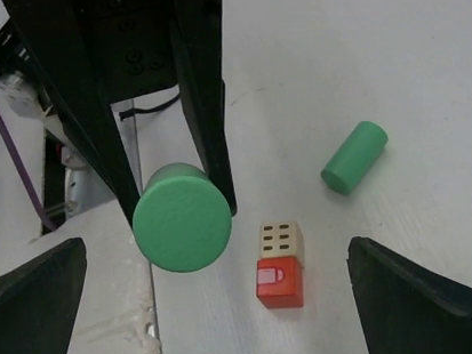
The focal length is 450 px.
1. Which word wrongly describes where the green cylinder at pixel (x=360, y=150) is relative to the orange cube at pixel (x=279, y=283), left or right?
left
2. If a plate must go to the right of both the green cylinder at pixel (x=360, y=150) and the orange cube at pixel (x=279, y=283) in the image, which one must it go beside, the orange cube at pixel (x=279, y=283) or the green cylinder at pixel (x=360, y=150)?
the green cylinder
